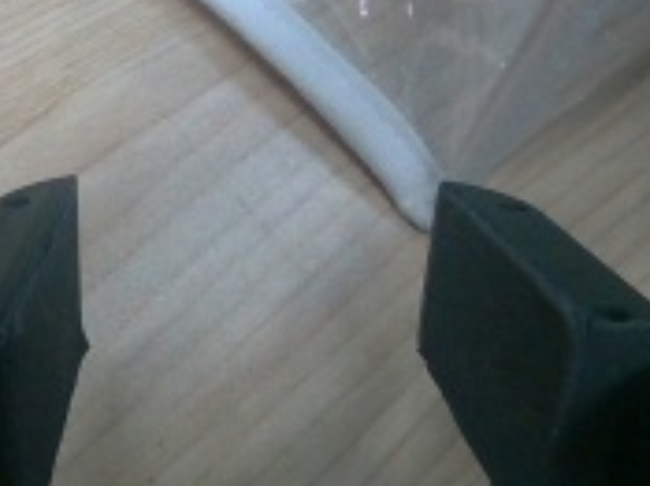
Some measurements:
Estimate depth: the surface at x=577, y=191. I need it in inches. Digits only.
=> 6.3
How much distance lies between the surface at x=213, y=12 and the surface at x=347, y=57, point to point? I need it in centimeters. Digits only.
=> 2.8
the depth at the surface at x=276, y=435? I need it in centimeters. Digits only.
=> 12.2
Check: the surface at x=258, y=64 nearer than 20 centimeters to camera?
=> Yes.
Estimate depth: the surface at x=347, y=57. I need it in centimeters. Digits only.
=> 16.0
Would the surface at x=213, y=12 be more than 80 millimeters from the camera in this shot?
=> Yes.
